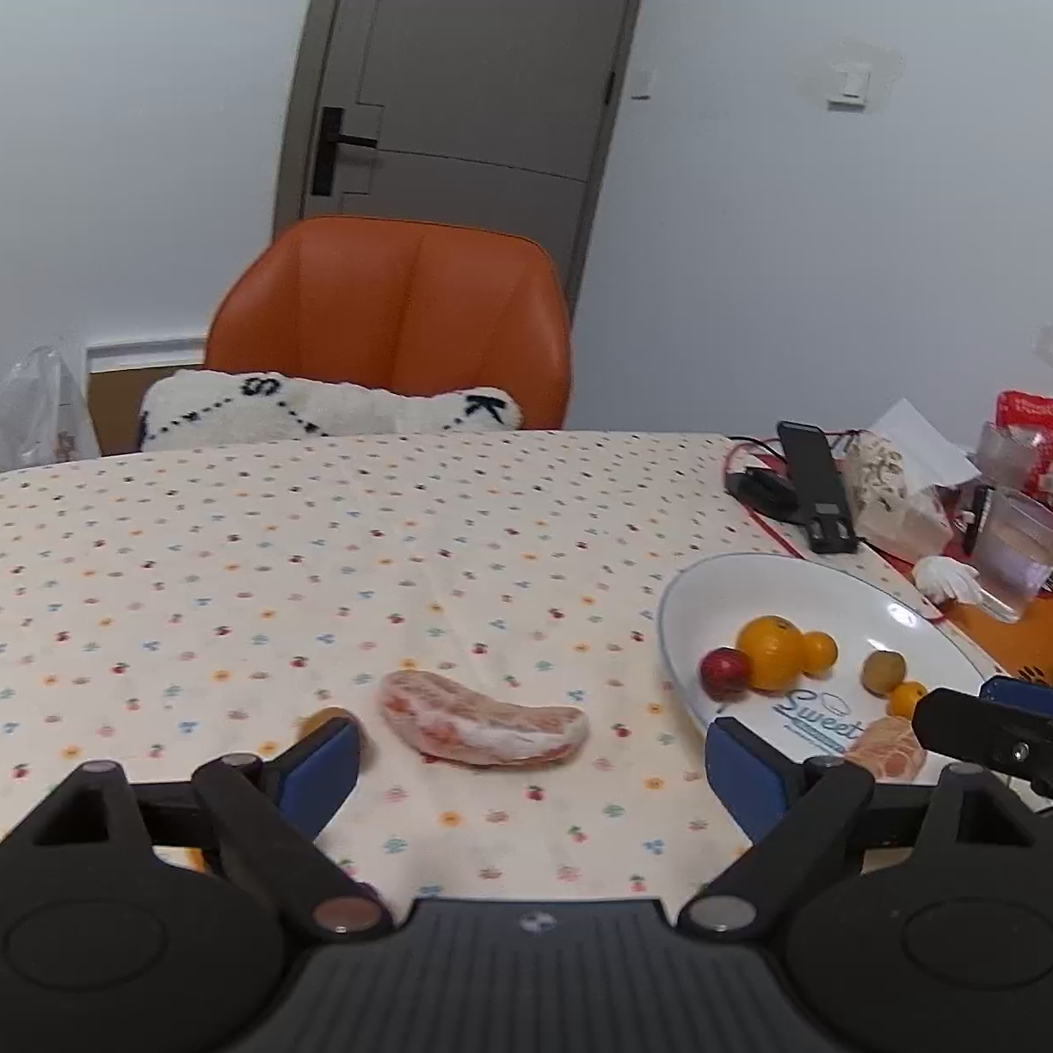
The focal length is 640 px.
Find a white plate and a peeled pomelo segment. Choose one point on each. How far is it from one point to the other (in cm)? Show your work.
White plate: pixel (765, 586), depth ≈ 36.6 cm
Peeled pomelo segment: pixel (481, 718), depth ≈ 25.2 cm
Offset in the image plane ≈ 16.6 cm
Depth offset = 36.6 - 25.2 = 11.4 cm
Straight-line distance = sqrt(offset in the image plane^2 + depth offset^2) = sqrt(16.6^2 + 11.4^2) = 20.1 cm
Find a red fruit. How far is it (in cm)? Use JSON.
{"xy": [723, 672], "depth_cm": 29.6}
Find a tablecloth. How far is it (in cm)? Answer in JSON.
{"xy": [197, 551], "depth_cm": 34.0}
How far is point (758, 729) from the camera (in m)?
0.295
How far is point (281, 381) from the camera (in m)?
0.709
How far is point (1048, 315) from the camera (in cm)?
65.7
